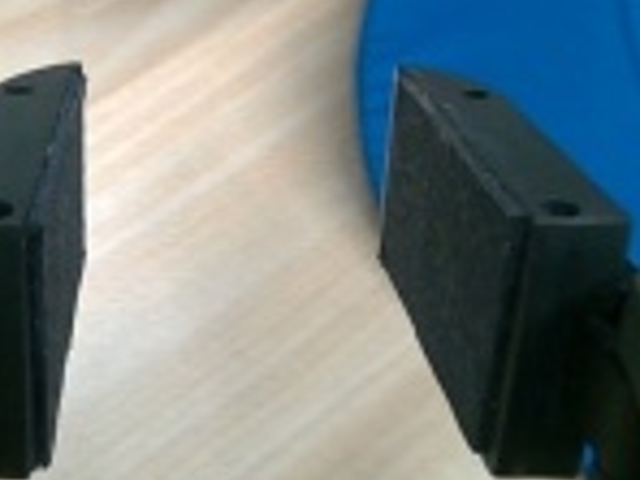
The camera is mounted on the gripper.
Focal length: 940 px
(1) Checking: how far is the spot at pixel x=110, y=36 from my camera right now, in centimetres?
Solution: The spot at pixel x=110, y=36 sits about 20.5cm away.
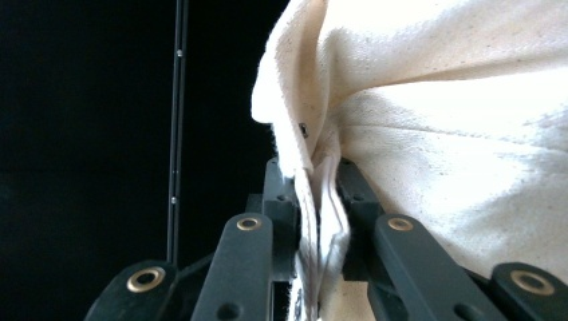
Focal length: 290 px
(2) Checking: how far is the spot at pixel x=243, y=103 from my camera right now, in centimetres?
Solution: The spot at pixel x=243, y=103 sits about 113.9cm away.
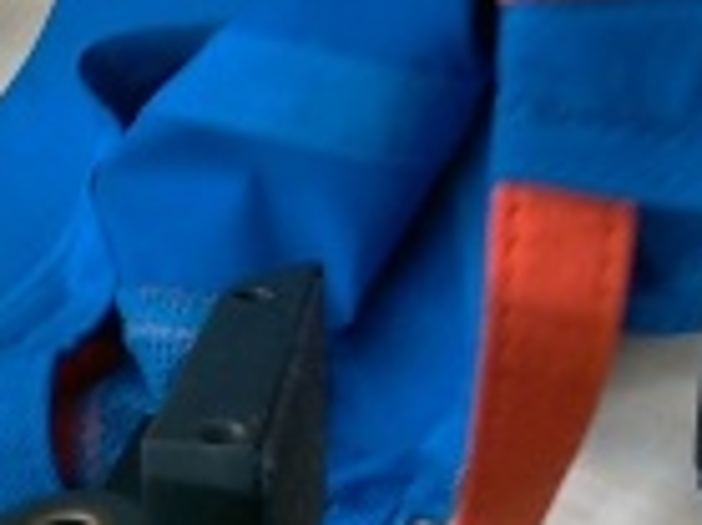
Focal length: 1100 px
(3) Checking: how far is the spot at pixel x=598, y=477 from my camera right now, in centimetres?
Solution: The spot at pixel x=598, y=477 sits about 13.9cm away.
